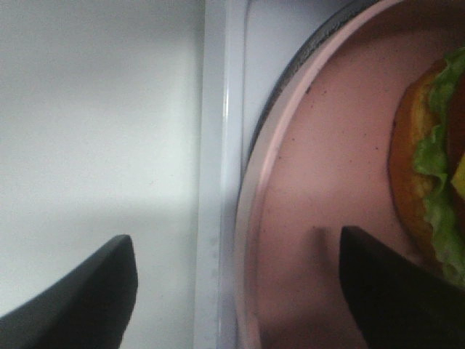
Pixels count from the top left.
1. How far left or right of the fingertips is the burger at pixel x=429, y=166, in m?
0.068 m to the right
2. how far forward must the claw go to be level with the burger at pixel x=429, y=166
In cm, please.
approx. 1.5 cm
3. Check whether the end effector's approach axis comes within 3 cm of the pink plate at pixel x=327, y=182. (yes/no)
no
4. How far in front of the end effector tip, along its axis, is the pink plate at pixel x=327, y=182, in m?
approx. 0.031 m
